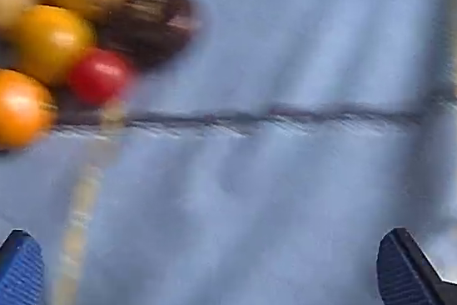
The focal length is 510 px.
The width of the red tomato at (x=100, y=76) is 2.6 cm.
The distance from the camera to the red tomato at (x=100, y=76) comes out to 21.7 cm.
